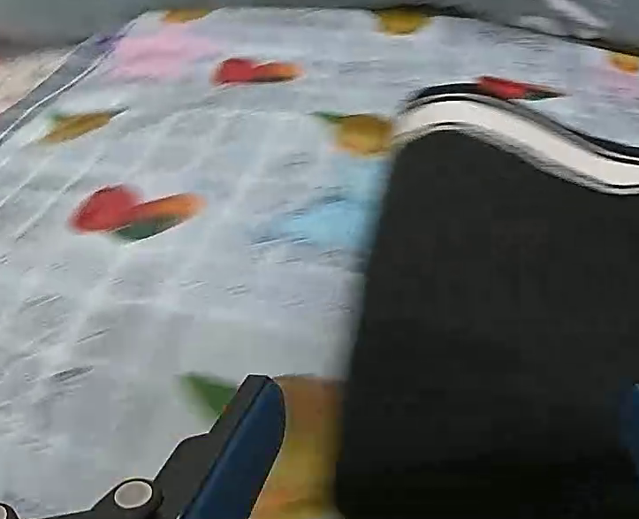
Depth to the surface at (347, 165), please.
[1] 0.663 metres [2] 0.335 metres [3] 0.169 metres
[2] 0.335 metres

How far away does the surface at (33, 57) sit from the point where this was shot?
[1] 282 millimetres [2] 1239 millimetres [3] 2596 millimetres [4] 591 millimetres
[4] 591 millimetres

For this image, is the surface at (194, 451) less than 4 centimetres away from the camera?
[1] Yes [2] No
[2] No

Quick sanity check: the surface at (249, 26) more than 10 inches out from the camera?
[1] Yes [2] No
[1] Yes

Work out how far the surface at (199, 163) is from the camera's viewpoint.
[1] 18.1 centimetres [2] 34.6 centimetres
[2] 34.6 centimetres

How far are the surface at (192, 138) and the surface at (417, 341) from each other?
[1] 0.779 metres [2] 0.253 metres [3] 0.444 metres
[2] 0.253 metres

